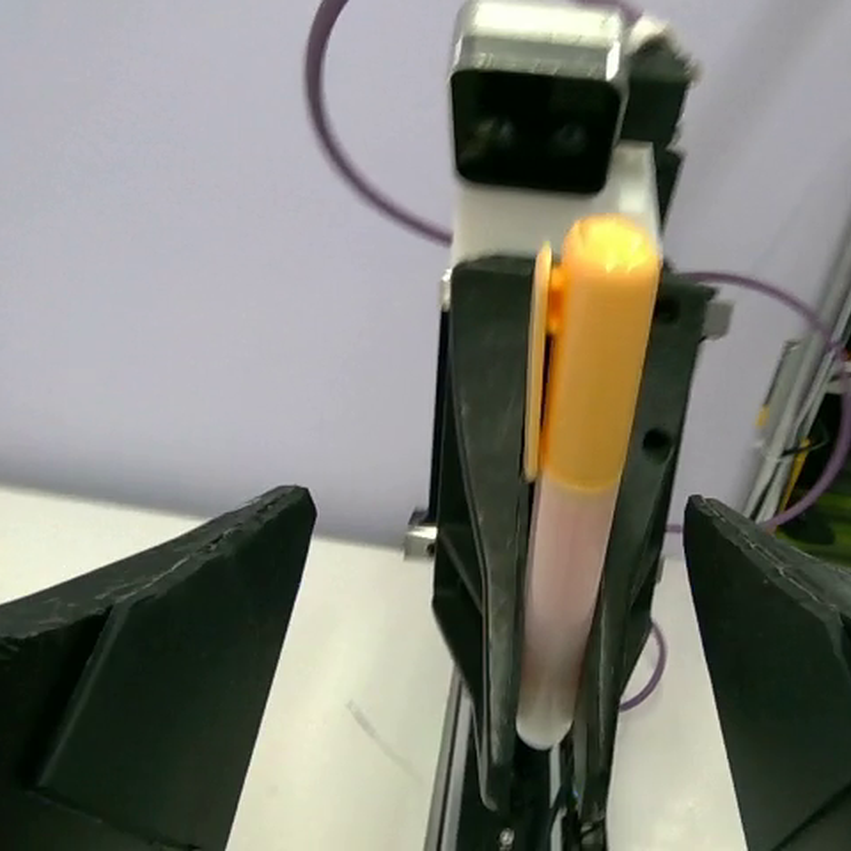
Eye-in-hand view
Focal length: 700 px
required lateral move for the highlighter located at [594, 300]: right
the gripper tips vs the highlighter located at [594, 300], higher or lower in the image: lower
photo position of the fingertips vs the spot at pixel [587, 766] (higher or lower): higher
